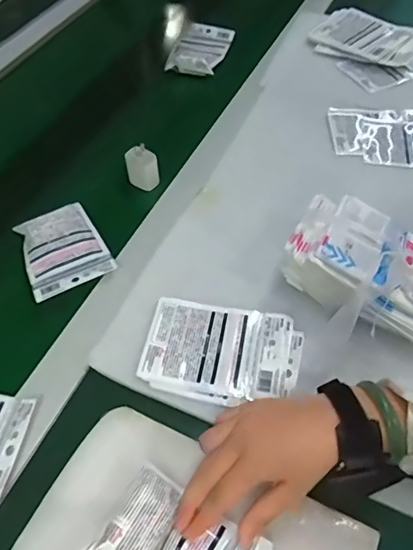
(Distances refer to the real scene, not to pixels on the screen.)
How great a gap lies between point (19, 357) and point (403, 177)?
0.67 m

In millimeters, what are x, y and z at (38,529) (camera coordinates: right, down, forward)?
(-143, 218, 417)

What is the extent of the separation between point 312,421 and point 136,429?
6.65 inches

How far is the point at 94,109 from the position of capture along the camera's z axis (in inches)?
42.33

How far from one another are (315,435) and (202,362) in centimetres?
14.7

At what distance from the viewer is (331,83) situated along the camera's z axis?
0.76m

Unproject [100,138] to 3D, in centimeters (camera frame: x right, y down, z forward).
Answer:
(-24.5, -31.4, 111.0)

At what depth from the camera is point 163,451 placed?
446mm

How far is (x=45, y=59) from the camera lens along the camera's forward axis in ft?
3.38

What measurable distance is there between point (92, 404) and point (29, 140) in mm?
830

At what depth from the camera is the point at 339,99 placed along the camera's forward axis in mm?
751

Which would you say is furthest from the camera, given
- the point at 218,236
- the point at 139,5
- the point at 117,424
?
the point at 139,5

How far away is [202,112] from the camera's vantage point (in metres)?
0.90

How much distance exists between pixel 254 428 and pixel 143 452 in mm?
119

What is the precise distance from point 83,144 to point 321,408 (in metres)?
0.92

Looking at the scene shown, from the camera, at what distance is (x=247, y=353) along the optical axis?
19.50 inches

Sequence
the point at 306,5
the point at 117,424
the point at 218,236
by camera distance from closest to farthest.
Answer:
the point at 117,424 < the point at 218,236 < the point at 306,5

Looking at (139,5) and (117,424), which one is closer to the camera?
(117,424)

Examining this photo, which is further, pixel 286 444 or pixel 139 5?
pixel 139 5

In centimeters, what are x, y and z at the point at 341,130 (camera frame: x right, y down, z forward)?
(19.8, -21.2, 69.8)

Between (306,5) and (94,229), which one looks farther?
(306,5)

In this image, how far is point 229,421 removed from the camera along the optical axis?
0.41 m

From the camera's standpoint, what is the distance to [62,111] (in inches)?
42.81
